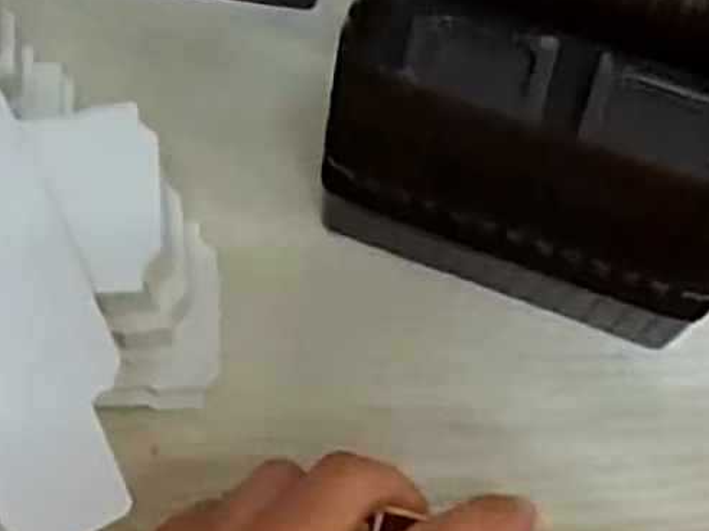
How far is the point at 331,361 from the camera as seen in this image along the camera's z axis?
32.7cm

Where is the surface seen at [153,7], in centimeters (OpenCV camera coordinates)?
(-7.1, -9.2, 38.8)

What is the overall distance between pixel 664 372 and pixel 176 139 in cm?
16.4

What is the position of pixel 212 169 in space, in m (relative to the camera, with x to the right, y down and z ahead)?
(-0.045, -0.030, 0.348)

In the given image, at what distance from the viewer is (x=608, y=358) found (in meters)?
0.336

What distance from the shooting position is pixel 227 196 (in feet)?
1.128

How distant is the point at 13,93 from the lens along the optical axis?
34.2 centimetres

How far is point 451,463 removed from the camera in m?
0.317

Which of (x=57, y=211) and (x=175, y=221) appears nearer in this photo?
(x=57, y=211)

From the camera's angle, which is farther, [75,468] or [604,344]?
[604,344]

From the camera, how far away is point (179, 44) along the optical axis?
379 millimetres

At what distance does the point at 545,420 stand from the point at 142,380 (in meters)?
0.115

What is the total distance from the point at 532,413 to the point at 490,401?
0.012 m

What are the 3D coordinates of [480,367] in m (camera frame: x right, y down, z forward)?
(0.036, 0.029, 0.333)

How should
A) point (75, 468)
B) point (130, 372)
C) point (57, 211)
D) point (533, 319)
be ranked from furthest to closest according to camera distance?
point (533, 319) > point (130, 372) > point (57, 211) > point (75, 468)

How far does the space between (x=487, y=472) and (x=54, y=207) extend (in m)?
0.139

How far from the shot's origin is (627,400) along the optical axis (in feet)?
1.085

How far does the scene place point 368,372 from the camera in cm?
32.7

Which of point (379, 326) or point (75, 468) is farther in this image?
point (379, 326)

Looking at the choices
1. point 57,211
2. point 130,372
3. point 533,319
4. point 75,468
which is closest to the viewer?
point 75,468

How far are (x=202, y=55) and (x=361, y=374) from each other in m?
0.128

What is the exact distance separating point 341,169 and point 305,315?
0.047 m

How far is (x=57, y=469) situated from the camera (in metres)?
0.250
